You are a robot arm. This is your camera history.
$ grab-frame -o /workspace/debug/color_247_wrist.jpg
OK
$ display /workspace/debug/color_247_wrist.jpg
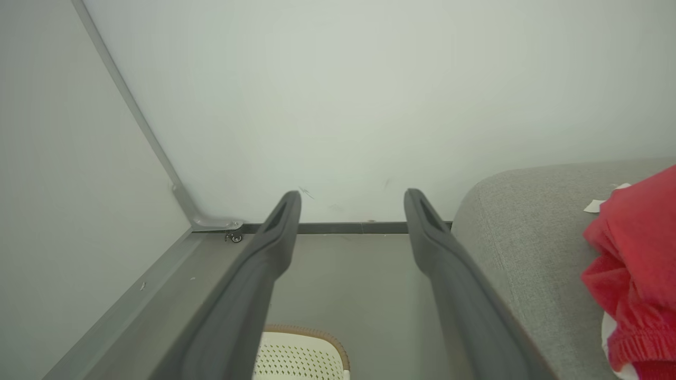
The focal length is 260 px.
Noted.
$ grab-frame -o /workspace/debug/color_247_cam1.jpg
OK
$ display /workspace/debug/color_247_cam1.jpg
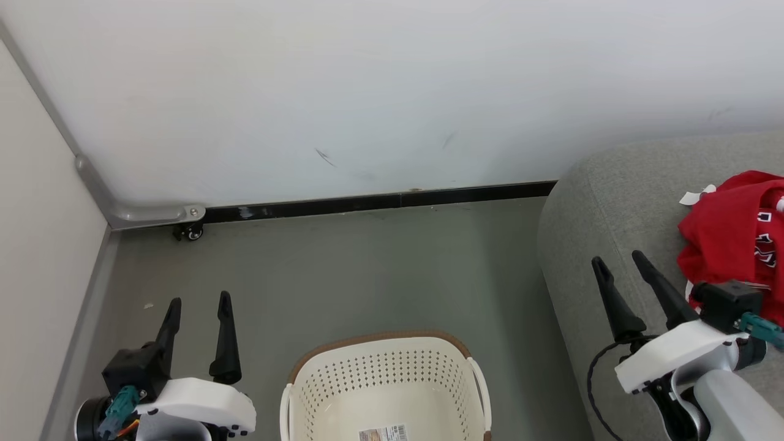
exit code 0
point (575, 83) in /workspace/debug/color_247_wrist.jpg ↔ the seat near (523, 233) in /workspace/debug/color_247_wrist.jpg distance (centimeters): 46
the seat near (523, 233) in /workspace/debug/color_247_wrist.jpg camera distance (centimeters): 31
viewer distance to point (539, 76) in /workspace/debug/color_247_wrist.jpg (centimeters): 53
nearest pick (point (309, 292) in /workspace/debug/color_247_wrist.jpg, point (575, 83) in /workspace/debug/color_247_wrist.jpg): point (575, 83) in /workspace/debug/color_247_wrist.jpg
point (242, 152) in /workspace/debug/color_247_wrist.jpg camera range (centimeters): 84
